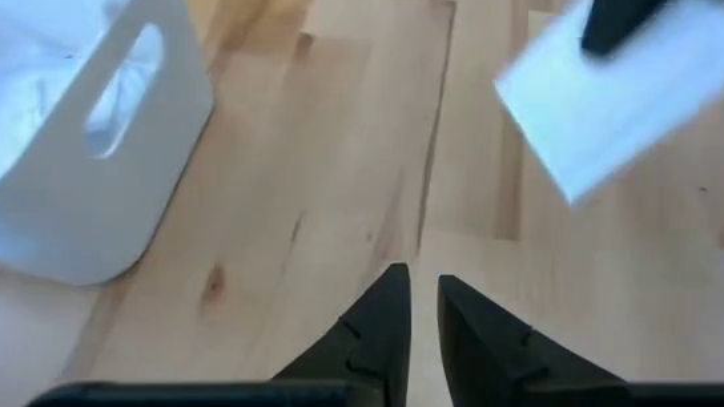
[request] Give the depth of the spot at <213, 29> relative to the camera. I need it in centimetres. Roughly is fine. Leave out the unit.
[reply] 26
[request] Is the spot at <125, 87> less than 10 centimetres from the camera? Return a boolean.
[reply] false
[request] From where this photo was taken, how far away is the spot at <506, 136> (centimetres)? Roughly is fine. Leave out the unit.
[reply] 22
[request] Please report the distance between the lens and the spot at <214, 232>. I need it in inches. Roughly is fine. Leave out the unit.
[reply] 8
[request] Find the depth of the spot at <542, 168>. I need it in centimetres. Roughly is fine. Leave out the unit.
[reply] 21
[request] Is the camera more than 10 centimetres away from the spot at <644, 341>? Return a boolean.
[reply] true
